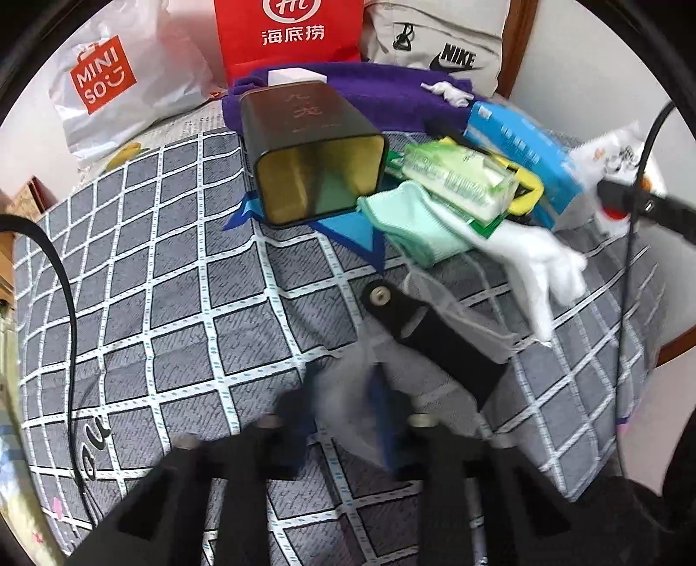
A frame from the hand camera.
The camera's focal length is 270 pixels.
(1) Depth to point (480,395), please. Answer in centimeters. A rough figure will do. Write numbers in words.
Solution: thirteen centimetres
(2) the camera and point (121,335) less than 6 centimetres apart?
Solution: no
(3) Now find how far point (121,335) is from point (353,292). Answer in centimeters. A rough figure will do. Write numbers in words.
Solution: fifteen centimetres
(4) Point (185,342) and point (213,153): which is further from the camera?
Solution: point (213,153)
